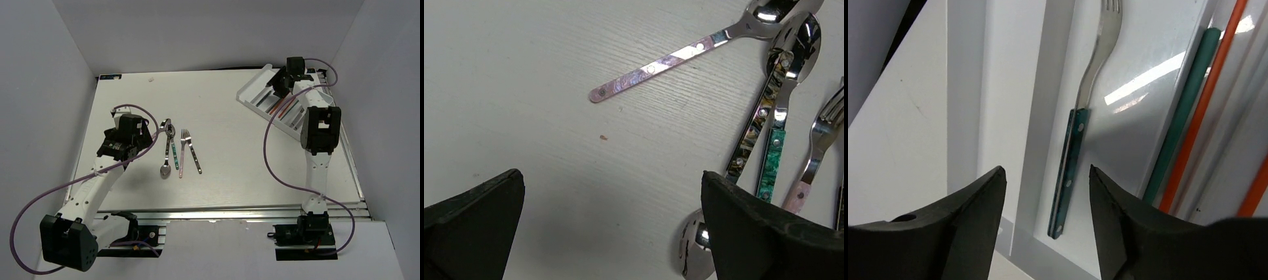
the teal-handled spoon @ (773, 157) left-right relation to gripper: right
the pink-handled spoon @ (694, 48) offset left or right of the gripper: right: 6.6 centimetres
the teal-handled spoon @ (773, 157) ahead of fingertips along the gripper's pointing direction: 8.4 centimetres
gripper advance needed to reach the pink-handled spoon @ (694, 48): 15.7 centimetres
